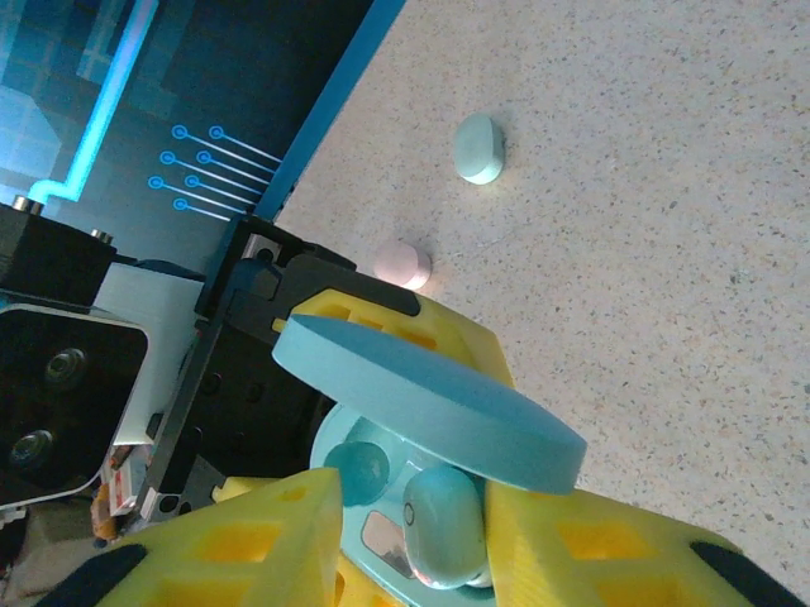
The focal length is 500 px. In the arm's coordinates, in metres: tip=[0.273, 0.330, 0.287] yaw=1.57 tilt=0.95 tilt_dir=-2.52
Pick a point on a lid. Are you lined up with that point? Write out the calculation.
Lid: pixel (430, 398)
Spot straight below the gripper: (414, 492)
Gap right in the picture ≈ 0.018 m
Gap up in the picture ≈ 0.016 m
Picture right, in the arm's axes = (cos(yaw), sin(yaw)) = (cos(1.57), sin(1.57)) = (0.001, 1.000)
Picture up, in the arm's axes = (-sin(yaw), cos(yaw)) = (-1.000, 0.001)
Move = gap right × picture right + gap up × picture up = 0.018 × (0.001, 1.000) + 0.016 × (-1.000, 0.001) = (-0.016, 0.018) m
Target = tip + move = (0.273, 0.330) + (-0.016, 0.018) = (0.257, 0.348) m
Distance to move = √((-0.016)² + 0.018²) = 0.024 m
Lined up (within 0.02 m)? 0.024 ≥ 0.02, so no
